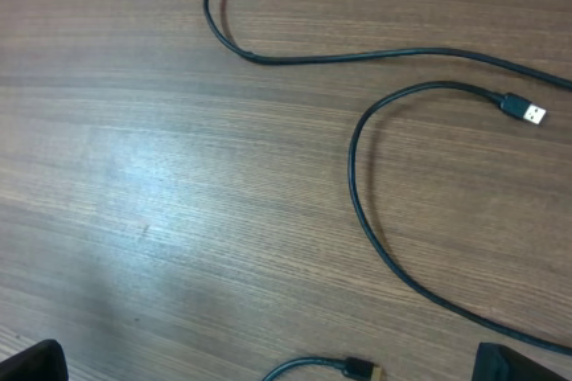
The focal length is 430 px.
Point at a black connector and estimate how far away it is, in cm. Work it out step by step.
Pixel: (361, 371)
Edge pixels: (344, 365), (381, 376)
Span in pixels = sqrt((381 - 344)^2 + (376 - 365)^2) = 39 px
Actual span ≈ 2.8 cm
Distance = focal length * actual span / span in pixels = 430 * 2.8 / 39 = 30.9 cm
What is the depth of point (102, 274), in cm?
40.7
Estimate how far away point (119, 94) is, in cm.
46.0
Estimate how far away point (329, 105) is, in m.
0.388
